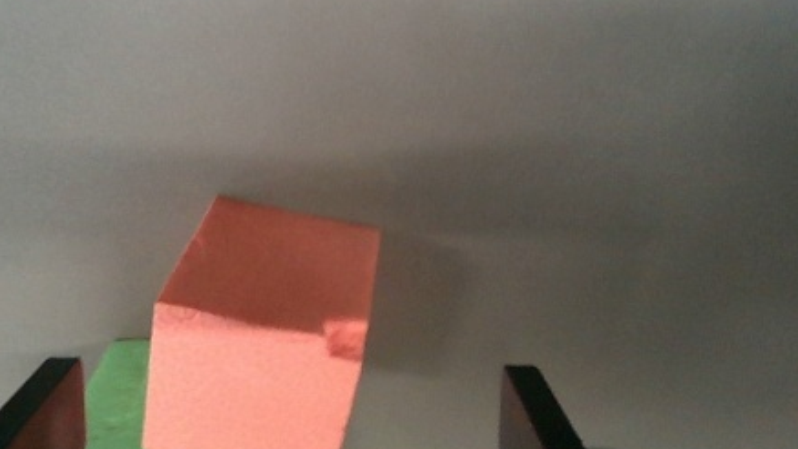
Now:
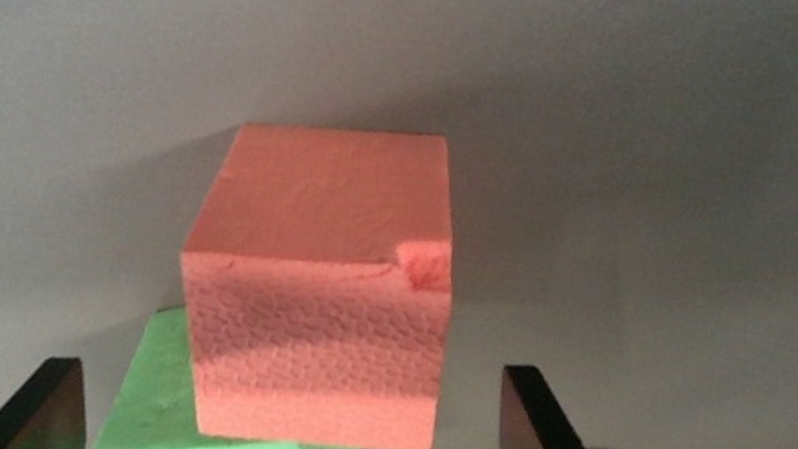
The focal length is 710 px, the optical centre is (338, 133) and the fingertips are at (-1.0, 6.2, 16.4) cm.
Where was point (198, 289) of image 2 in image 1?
[162, 332]
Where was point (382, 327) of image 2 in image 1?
[304, 382]
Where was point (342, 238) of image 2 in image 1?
[281, 307]
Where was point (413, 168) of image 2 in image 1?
[348, 255]
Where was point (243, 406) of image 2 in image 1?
[183, 432]
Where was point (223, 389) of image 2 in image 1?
[169, 416]
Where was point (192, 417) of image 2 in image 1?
[138, 435]
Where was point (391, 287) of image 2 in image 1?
[315, 352]
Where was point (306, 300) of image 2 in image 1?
[247, 353]
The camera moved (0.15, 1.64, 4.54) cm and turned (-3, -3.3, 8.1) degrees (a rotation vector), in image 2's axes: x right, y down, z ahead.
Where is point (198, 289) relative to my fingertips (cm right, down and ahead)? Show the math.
In image 1: (162, 332)
Lens distortion: small
Without the rotation = (162, 332) rotated by (3, 3.3, -8.1) degrees = (233, 310)
Disparity in x = 233 - 198 = 35 px
Pixels from centre = 233 - 338 = -105 px
Depth = (focal length * move right - pixels from centre * move ahead) / disparity = (710 * 0.15 - (-105) * 4.54) / 35 = (106.5 - (-476.7)) / 35 = 583.2 / 35 = 16.7 cm
Right of the camera = (x - centre x) * depth / focal length = (198 - 338) * 16.7 / 710 = -3.3 cm
Down from the camera = (y - centre y) * depth / focal length = (289 - 133) * 16.7 / 710 = 3.7 cm
Offset = (right, down, depth) - fingertips = (-3.3, 3.7, 16.7) - (-1.0, 6.2, 16.4) = (-2.3, -2.5, 0.3) cm
If I closed now, would that point be between the fingertips? no
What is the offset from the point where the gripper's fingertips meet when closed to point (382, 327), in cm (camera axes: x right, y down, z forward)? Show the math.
In image 1: (304, 382)
Lens distortion: small
Without the rotation = (304, 382) rotated by (3, 3.3, -8.1) degrees = (377, 341)
Disparity in y = 341 - 327 = 14 px
Pixels from centre = 341 - 133 = 208 px
Depth = (focal length * move down - pixels from centre * move ahead) / disparity = (710 * 1.64 - 208 * 4.54) / 14 = (1164.4 - 944.32) / 14 = 220.08 / 14 = 15.7 cm
Right of the camera = (x - centre x) * depth / focal length = (382 - 338) * 15.7 / 710 = 1.0 cm
Down from the camera = (y - centre y) * depth / focal length = (327 - 133) * 15.7 / 710 = 4.3 cm
Offset = (right, down, depth) - fingertips = (1.0, 4.3, 15.7) - (-1.0, 6.2, 16.4) = (2.0, -1.9, -0.7) cm
If I closed now, would that point be between the fingertips? no
